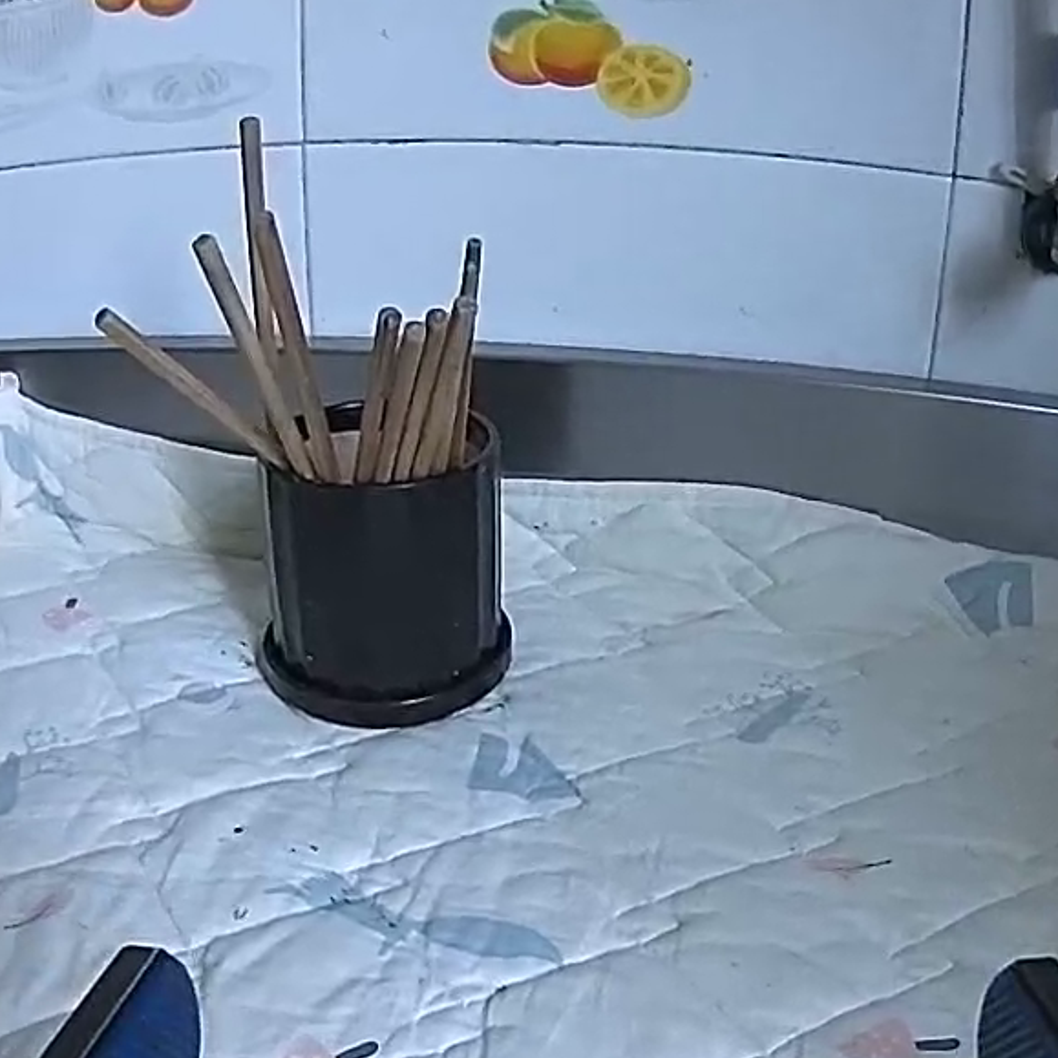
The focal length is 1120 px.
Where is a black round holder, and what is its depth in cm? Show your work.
Position in the image: (388, 578)
Opposite edges: (271, 582), (499, 567)
Size in the image = sqrt((499 - 271)^2 + (582 - 567)^2) = 228 px
Physical size: about 9.7 cm
Distance from the camera = focal length * physical size / size in the image = 1120 * 9.7 / 228 = 47.6 cm
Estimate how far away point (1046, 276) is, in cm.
51.6
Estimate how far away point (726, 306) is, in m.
0.55
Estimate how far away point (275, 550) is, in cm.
46.3
